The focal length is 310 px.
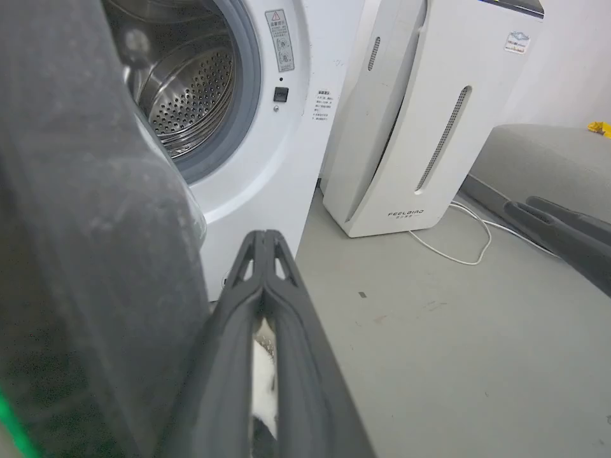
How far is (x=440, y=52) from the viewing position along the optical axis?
71.1 cm

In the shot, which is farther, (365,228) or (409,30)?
(365,228)

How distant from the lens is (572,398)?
2.408ft

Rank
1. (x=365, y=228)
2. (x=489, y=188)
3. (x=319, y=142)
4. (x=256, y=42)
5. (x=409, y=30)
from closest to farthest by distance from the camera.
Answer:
(x=256, y=42) → (x=319, y=142) → (x=409, y=30) → (x=365, y=228) → (x=489, y=188)

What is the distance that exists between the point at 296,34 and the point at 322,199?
79.6 cm

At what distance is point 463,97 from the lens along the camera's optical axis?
831 millimetres

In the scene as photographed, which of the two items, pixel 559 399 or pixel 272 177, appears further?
pixel 559 399

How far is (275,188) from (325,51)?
0.755ft

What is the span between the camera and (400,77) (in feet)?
2.55

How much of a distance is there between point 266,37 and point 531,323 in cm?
98.2

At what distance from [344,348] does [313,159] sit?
42.4 cm

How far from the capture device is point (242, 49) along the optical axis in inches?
16.13

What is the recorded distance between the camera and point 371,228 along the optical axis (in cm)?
101.6

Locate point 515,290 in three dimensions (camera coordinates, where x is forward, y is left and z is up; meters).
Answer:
(1.012, -0.639, -0.188)

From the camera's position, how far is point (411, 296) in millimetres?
888

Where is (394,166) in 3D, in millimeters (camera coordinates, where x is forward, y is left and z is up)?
(872, -238, 170)

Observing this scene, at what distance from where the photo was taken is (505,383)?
2.384 ft

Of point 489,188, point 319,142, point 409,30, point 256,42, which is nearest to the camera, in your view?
point 256,42

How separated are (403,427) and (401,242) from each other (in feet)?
1.99

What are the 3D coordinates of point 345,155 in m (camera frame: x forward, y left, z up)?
(1.029, -0.125, 0.241)

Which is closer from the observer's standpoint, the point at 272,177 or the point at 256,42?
the point at 256,42

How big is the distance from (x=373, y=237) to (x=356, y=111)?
41.2 cm

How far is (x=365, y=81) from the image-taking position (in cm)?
88.8
